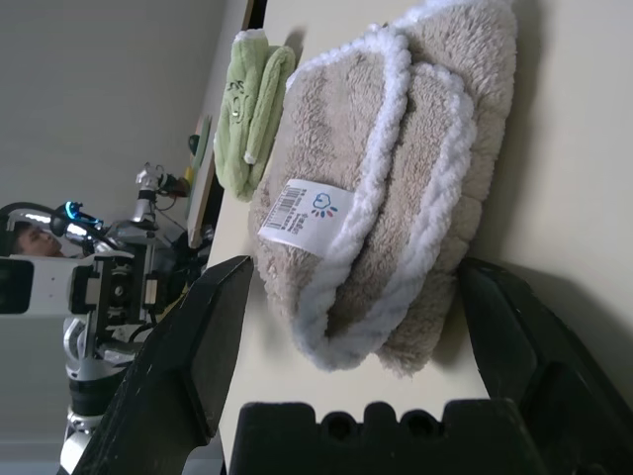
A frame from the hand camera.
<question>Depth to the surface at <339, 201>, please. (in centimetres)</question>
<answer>~14 centimetres.</answer>
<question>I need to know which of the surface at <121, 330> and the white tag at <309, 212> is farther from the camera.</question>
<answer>The surface at <121, 330>.</answer>
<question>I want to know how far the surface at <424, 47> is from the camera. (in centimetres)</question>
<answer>~13 centimetres.</answer>
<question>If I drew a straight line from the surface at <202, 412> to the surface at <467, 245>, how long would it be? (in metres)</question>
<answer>~0.09 metres.</answer>
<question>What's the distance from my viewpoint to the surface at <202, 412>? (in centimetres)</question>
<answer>~8 centimetres.</answer>
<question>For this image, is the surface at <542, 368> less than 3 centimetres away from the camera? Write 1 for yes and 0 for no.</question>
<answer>0</answer>
